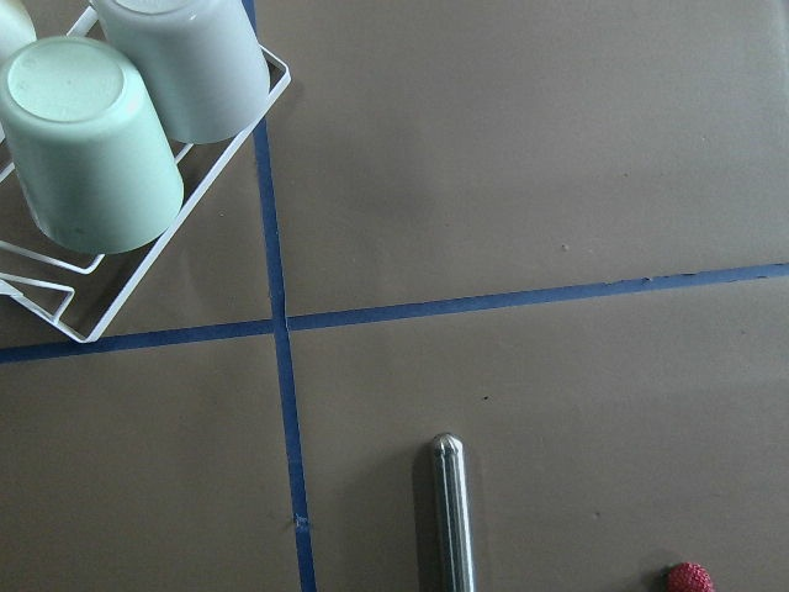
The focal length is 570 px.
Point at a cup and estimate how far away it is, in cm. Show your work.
Location: (100, 178)
Edge pixels: (46, 39), (126, 250)
Apparent size = √((126 - 46)² + (250 - 39)²) = 226 px
Real size ≈ 9.8 cm
Distance from the camera = focal length · real size / apparent size = 570 · 9.8 / 226 = 24.7 cm
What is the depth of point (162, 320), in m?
0.381
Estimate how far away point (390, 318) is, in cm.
39.6
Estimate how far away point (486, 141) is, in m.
0.407
